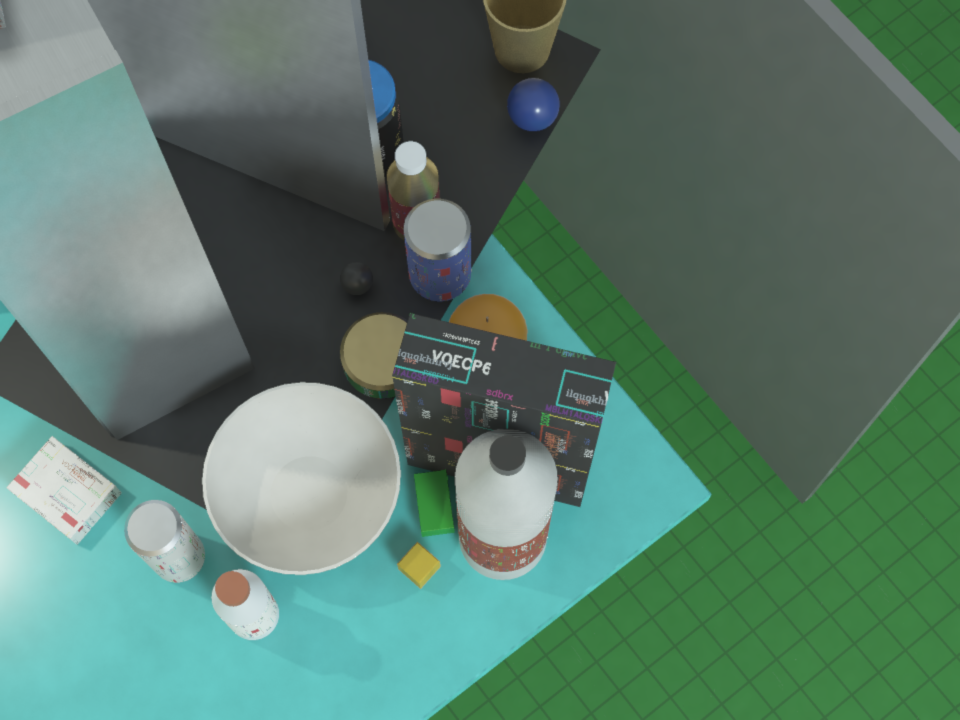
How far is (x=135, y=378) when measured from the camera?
1.473 m

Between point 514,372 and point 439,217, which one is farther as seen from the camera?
point 439,217

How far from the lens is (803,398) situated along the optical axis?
84.89 inches

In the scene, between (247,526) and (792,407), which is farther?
(792,407)

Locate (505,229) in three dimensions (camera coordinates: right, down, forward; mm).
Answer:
(43, -218, 2590)

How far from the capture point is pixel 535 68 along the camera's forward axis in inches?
67.65

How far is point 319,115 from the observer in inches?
57.32

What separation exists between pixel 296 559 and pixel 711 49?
73.5cm

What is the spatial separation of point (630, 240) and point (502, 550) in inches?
40.72

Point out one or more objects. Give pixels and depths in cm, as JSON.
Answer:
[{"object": "bottle", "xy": [245, 604], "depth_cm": 140.9}]

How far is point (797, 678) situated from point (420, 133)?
44.13 inches

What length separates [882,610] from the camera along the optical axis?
7.814 ft

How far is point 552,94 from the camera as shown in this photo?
5.443ft

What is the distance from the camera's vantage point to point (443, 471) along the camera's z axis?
1550 mm

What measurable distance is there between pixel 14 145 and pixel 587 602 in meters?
1.523

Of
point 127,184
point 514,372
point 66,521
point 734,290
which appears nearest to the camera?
point 127,184

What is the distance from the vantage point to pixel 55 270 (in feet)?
3.976

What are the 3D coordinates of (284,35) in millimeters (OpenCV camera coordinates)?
(-169, -280, 1335)
